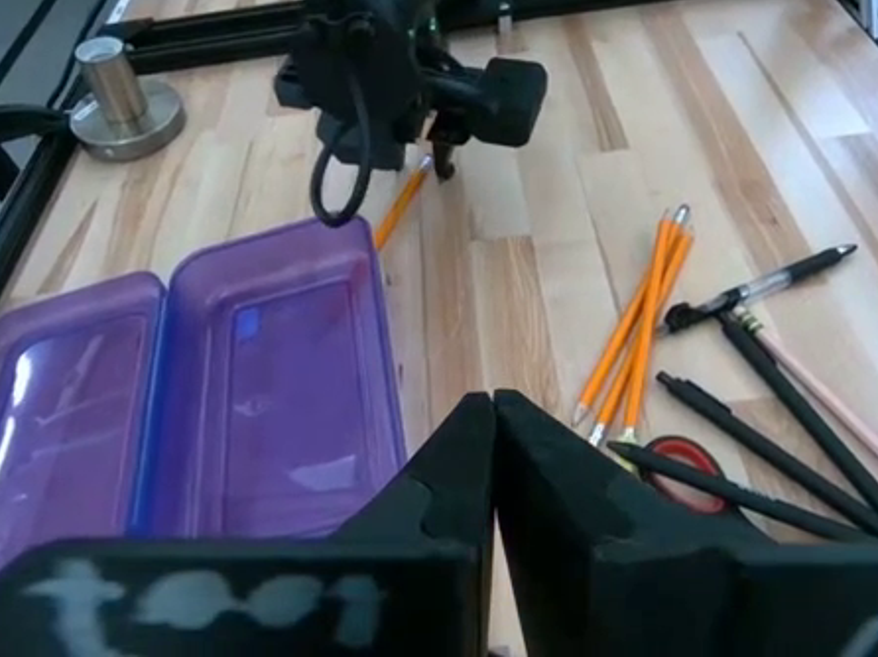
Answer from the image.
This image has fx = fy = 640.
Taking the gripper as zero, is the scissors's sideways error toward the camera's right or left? right
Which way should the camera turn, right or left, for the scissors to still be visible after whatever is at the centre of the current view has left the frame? right
